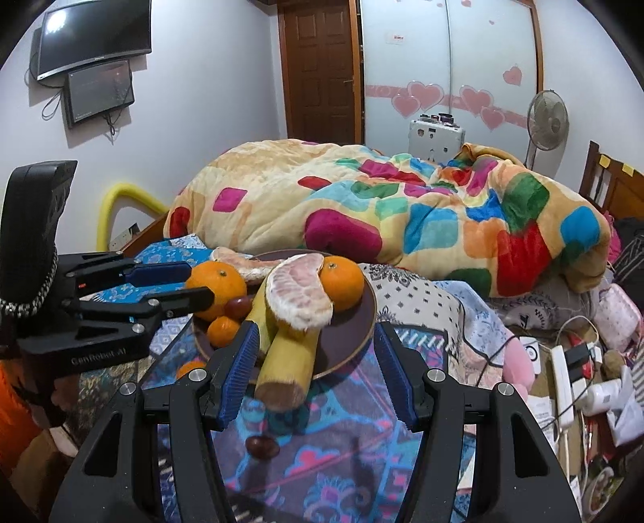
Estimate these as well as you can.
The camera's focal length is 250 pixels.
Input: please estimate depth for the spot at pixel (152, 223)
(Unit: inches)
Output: approx. 27 inches
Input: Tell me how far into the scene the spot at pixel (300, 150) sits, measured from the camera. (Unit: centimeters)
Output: approx. 89 centimeters
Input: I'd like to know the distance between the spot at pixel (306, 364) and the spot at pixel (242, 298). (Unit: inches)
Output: approx. 4 inches
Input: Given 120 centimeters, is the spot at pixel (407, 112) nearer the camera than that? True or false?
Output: false
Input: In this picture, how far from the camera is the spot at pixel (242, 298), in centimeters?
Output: approx. 22 centimeters
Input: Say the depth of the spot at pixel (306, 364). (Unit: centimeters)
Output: approx. 16 centimeters
